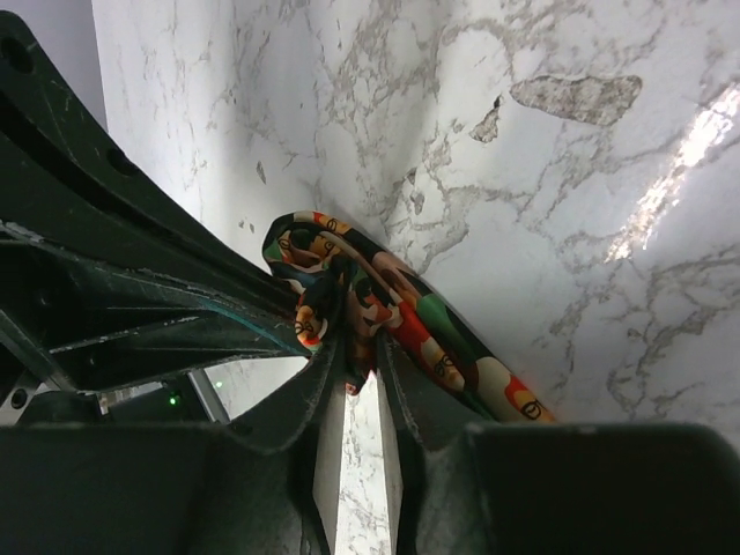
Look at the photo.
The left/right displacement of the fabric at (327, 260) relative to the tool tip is 1.1cm left.
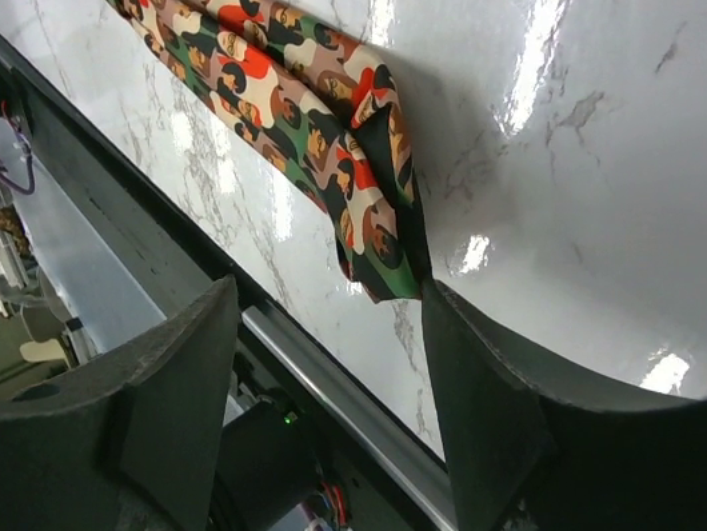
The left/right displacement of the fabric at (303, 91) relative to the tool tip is 0.9cm left.
